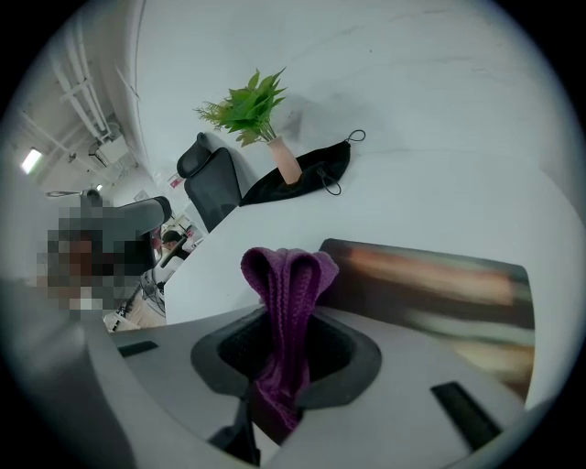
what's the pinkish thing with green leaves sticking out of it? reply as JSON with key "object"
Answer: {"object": "vase"}
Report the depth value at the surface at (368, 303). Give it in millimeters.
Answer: 103 mm
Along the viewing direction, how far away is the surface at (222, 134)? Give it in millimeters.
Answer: 537 mm
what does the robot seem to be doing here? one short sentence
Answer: It seems to be moving or placing a purple cloth over a white table.
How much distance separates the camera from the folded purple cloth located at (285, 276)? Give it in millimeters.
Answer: 89 mm
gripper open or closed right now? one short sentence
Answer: The gripper looks closed on the item it's holding.
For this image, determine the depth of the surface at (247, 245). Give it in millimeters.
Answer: 262 mm
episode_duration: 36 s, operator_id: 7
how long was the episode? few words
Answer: 36 seconds
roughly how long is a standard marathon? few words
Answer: About 42.2 km
